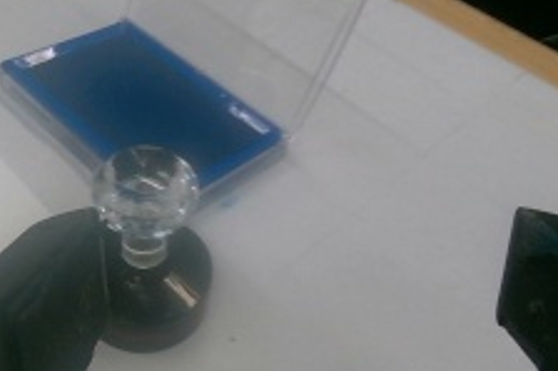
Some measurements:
the crystal-like knob at (145,183) grip opening: 3.1 cm.
the crystal-like knob at (145,183) range from camera: 17.3 cm.
